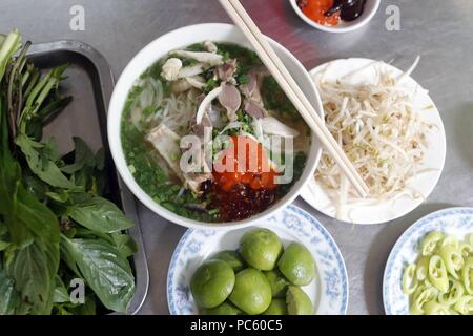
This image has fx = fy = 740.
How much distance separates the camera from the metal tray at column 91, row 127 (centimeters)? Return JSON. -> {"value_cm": 75.0}
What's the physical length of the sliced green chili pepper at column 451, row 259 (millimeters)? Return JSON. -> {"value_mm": 34}
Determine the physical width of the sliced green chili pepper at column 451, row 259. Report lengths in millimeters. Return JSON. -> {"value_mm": 18}
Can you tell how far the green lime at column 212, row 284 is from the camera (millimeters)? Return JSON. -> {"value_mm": 664}
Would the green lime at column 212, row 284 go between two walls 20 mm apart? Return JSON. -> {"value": false}
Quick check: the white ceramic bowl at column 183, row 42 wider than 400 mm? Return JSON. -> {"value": false}
